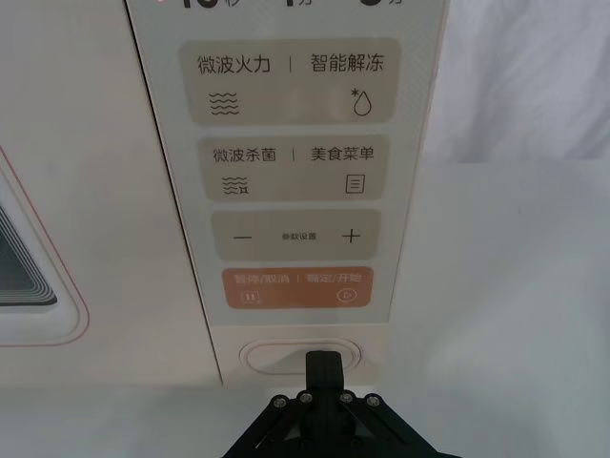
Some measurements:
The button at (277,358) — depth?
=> About 7.1 in
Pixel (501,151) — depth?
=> About 19.9 in
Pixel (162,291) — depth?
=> About 6.0 in
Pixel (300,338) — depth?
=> About 6.7 in
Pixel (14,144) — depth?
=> About 4.5 in
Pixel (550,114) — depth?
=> About 18.8 in
